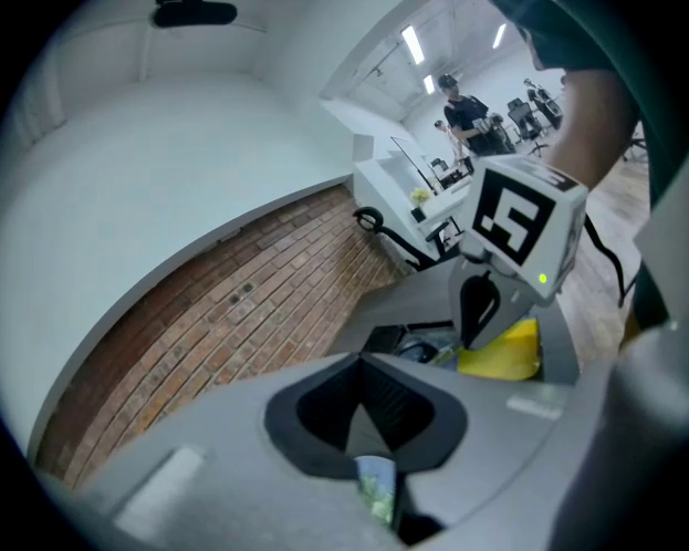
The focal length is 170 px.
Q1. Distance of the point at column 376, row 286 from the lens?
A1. 108.6 centimeters

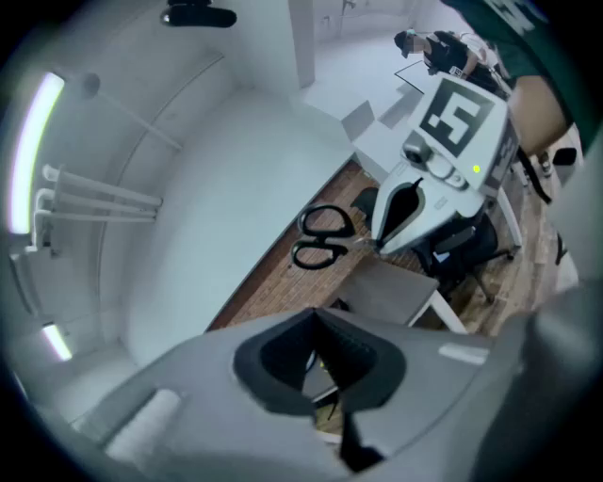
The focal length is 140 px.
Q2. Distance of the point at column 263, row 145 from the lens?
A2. 119.6 centimeters

